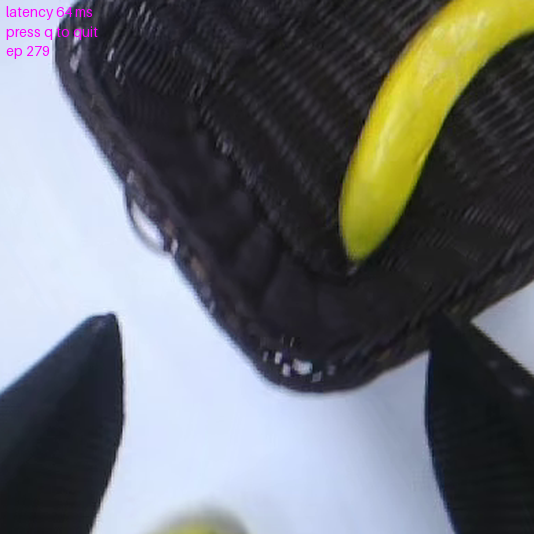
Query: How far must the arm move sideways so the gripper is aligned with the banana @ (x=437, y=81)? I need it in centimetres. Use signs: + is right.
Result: 7.5
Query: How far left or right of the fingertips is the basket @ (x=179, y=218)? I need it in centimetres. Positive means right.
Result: -3.7
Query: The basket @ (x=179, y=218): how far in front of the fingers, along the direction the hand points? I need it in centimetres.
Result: 15.7
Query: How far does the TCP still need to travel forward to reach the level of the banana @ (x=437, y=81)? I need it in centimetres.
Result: 19.7
